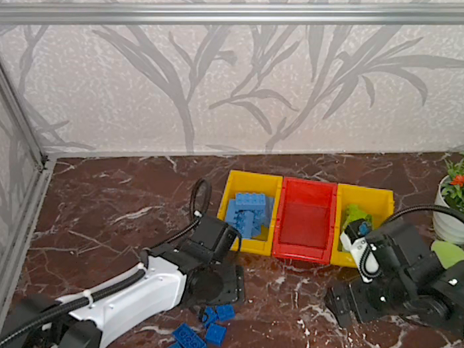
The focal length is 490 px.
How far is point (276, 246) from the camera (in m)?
1.010
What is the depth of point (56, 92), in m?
1.125
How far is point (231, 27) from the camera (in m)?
1.008
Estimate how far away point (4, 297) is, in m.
1.010
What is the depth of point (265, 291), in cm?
99.2
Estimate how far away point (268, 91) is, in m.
1.128
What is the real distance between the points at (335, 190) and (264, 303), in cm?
29.0
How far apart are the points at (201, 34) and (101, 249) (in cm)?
50.4
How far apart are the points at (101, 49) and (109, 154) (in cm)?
29.7
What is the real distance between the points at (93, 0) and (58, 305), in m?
0.684
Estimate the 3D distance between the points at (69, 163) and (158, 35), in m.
0.417
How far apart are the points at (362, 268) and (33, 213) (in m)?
0.806
